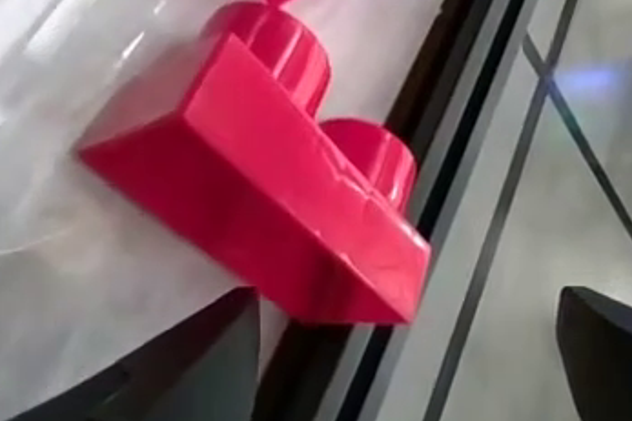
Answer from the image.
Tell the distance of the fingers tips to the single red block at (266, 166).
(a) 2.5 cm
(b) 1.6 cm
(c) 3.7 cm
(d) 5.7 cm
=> (c)
